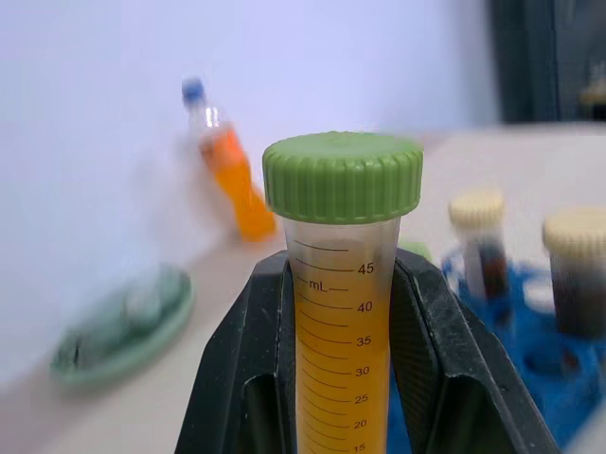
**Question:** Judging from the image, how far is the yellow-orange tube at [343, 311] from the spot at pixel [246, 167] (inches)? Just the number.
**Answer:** 18.6

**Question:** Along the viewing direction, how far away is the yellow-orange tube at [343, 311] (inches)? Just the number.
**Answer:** 3.2

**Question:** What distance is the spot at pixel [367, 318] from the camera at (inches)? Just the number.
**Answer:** 3.3

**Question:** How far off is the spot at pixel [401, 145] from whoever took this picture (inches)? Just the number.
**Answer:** 3.0

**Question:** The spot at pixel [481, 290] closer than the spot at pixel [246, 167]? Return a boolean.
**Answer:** True

